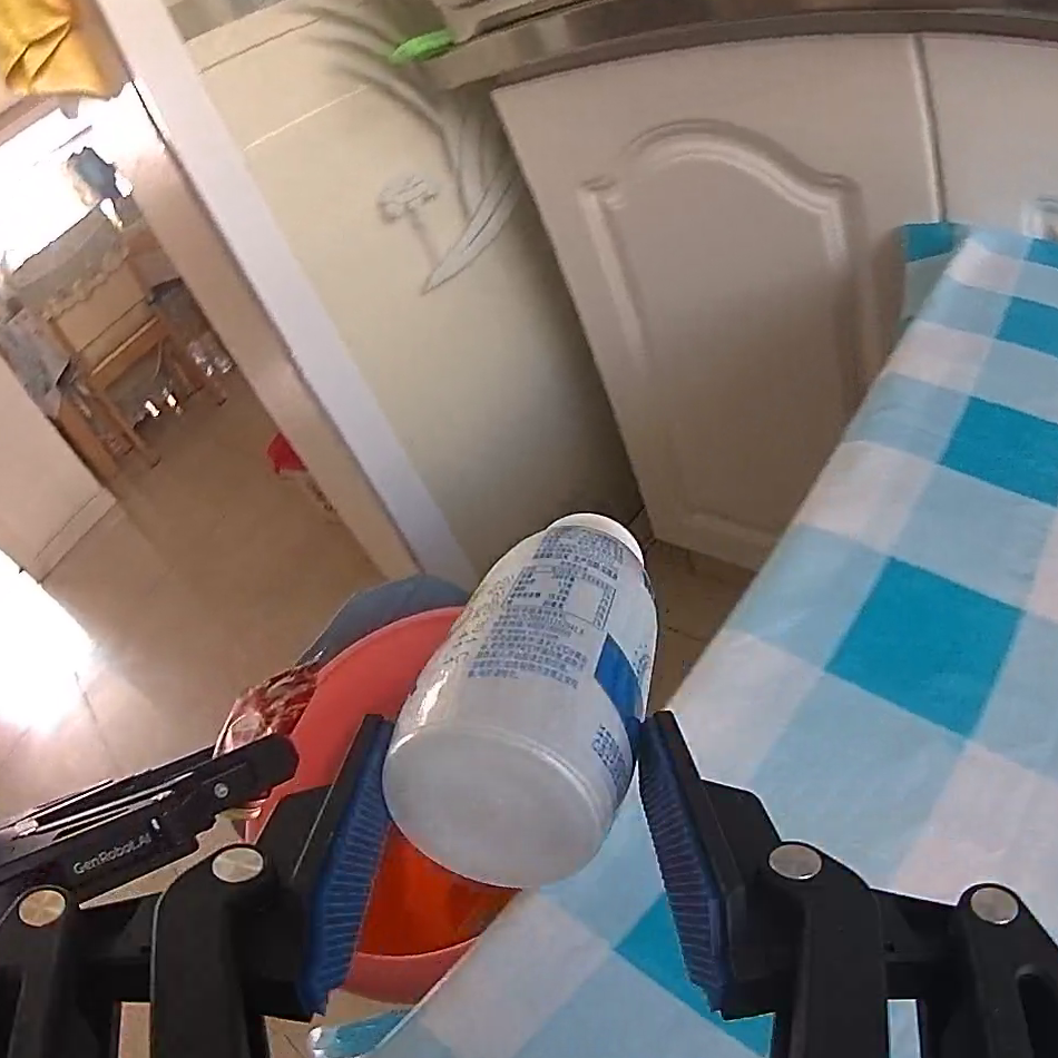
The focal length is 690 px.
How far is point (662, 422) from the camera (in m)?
0.769
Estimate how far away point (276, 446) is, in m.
1.395
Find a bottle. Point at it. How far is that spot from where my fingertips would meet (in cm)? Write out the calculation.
Where the fingertips would meet: pixel (533, 749), depth ≈ 12.9 cm
Bottle: pixel (519, 725), depth ≈ 10.1 cm
Ahead = object depth − fingertip depth = 10.1 − 12.9 = -2.8 cm
Right of the fingertips ≈ -0.2 cm
Down from the fingertips ≈ -1.2 cm
Distance = √(ahead² + right² + down²) = √((-2.8)² + (-0.2)² + (-1.2)²) = 3.1 cm
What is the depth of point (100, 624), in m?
1.642
